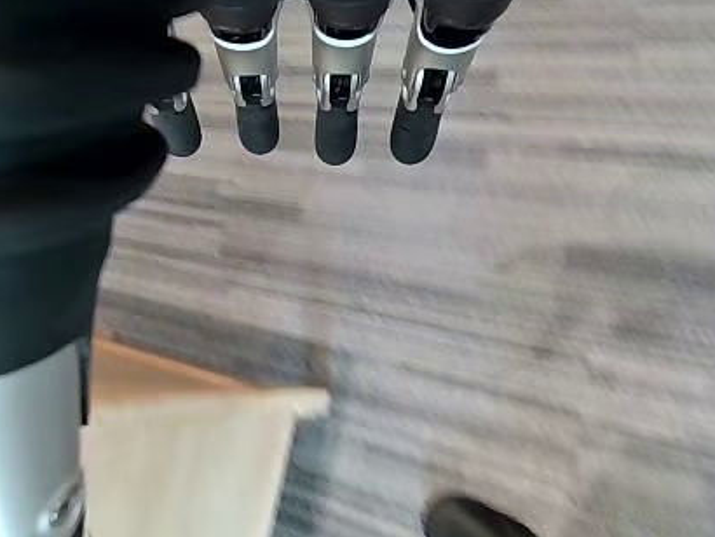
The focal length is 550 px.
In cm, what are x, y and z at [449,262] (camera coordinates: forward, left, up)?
(63.3, -10.2, 0.7)

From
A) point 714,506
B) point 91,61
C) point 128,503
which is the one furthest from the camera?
point 714,506

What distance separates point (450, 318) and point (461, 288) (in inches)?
1.38

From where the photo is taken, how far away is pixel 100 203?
0.058 m

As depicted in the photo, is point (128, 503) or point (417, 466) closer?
point (128, 503)

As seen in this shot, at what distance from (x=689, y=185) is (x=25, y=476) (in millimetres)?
646

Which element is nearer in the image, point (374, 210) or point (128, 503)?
point (128, 503)

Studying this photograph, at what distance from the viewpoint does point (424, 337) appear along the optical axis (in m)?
0.628

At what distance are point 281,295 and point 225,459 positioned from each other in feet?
0.913

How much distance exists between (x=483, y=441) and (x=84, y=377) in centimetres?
57.3

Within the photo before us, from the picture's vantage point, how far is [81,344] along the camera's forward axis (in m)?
0.069

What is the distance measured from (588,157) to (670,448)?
0.296 m

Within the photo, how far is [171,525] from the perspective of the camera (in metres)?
0.386

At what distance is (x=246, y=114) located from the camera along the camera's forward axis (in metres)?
0.183

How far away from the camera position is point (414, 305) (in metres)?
0.637

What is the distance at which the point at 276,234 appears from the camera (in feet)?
2.328

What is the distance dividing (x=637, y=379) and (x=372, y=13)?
536 mm

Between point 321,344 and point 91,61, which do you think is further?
point 321,344

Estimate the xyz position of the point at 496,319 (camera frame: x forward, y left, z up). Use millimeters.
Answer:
(609, -147, -55)

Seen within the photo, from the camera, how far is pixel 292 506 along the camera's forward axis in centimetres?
64.5

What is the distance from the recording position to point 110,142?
5.8 centimetres

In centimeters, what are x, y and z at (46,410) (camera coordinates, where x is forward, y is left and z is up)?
(6.6, 3.9, -1.8)

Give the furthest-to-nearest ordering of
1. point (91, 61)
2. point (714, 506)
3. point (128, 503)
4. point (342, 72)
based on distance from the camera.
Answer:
point (714, 506), point (128, 503), point (342, 72), point (91, 61)
